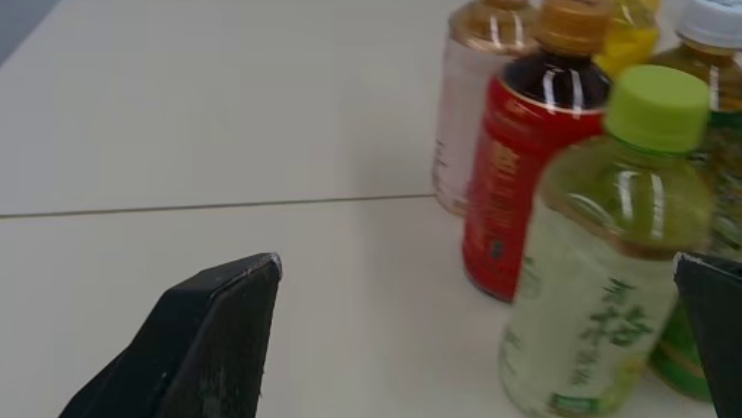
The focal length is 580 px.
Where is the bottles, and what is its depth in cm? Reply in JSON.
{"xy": [602, 288], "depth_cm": 20.2}
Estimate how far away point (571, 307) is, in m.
0.21
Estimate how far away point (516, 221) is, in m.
0.27
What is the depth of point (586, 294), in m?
0.21
